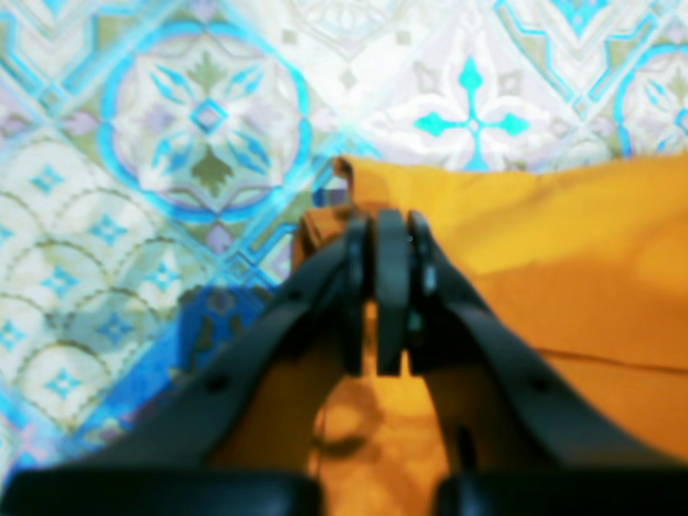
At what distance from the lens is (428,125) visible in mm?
194

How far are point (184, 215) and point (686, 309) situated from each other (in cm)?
25.8

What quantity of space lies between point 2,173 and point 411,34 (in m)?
0.20

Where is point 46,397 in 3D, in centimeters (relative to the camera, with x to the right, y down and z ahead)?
(-12.9, 6.1, 18.4)

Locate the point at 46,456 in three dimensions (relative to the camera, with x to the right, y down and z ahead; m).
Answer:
(-0.129, 0.087, 0.183)

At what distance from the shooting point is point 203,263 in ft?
0.62

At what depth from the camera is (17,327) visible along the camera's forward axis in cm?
18.4

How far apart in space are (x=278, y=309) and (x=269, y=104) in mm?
136

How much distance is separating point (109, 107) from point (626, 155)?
258 mm

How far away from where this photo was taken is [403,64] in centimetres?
19.4

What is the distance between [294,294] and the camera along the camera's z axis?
91mm

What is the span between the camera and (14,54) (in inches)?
7.34

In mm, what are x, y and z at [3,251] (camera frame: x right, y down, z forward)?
(-146, -3, 184)

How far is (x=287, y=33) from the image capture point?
19.2 cm

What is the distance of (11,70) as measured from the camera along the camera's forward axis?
186 millimetres

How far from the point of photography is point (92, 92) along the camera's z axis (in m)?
0.19

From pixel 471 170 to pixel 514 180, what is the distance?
0.070ft

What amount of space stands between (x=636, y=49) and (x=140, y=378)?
306 mm
